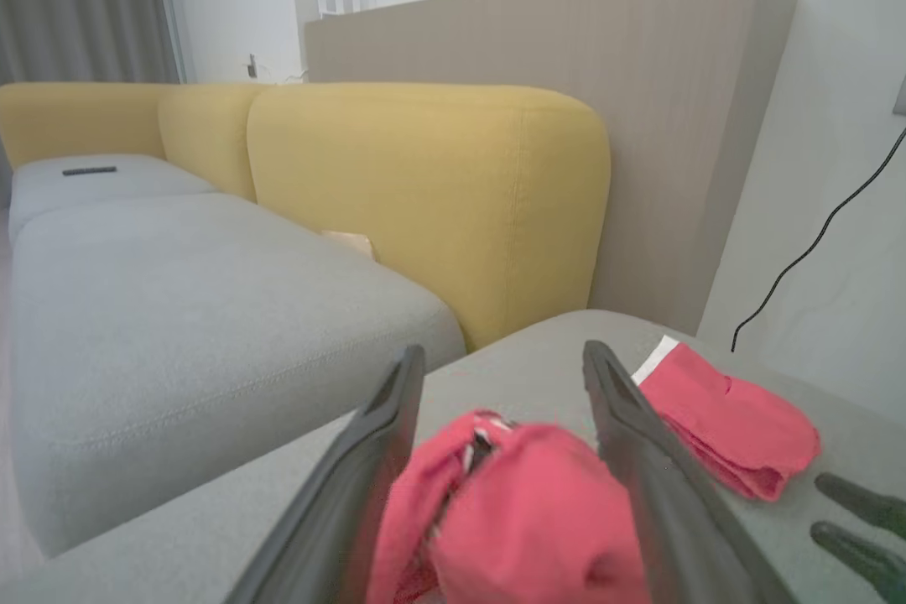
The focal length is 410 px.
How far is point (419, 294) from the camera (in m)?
0.716
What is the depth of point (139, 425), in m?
0.410
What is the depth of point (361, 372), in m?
0.574
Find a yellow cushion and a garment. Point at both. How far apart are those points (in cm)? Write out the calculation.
Yellow cushion: pixel (204, 110), depth ≈ 144.7 cm
Garment: pixel (745, 430), depth ≈ 33.5 cm
Gap in the image plane ≈ 154.1 cm
Depth gap = 144.7 − 33.5 = 111.2 cm
Straight-line distance = √(gap in the image plane² + depth gap²) = √(154.1² + 111.2²) = 190.0 cm
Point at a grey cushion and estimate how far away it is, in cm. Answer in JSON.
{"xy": [211, 328], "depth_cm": 53.0}
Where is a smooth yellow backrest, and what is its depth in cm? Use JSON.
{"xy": [457, 170], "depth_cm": 67.7}
